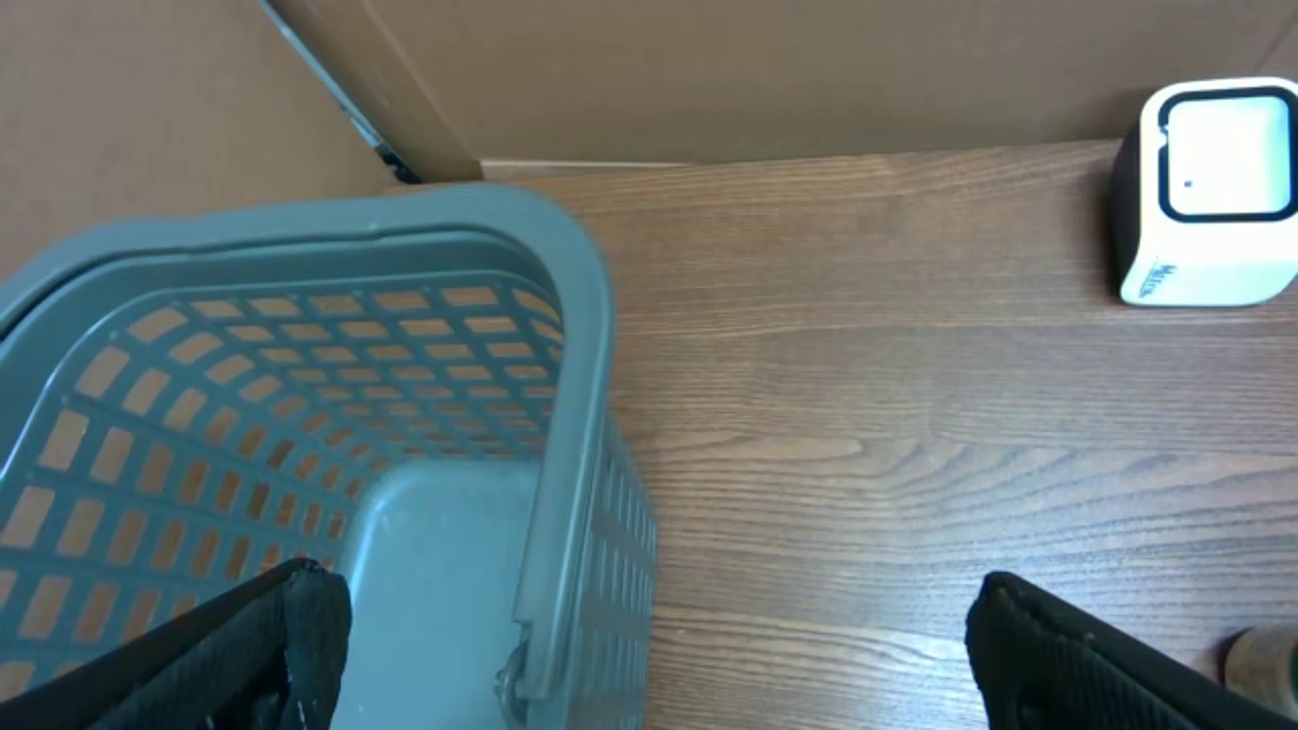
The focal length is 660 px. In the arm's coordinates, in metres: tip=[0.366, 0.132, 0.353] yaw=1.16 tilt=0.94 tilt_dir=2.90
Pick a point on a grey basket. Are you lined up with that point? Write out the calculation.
Grey basket: at (305, 382)
Spot straight below the gripper: (777, 677)
Error right in the picture: about -0.256 m
Error up in the picture: about 0.155 m
Picture right, in the arm's axes = (cos(yaw), sin(yaw)) = (cos(1.16), sin(1.16)) = (0.399, 0.917)
Picture up, in the arm's axes = (-sin(yaw), cos(yaw)) = (-0.917, 0.399)
Move = error right * picture right + error up * picture up = -0.256 * (0.399, 0.917) + 0.155 * (-0.917, 0.399) = (-0.244, -0.173) m
Goal = tip + move = (0.366, 0.132) + (-0.244, -0.173) = (0.122, -0.041) m
Distance to move = sqrt((-0.244)^2 + (-0.173)^2) = 0.299 m
Lined up (within 0.02 m)? 0.299 >= 0.02, so no
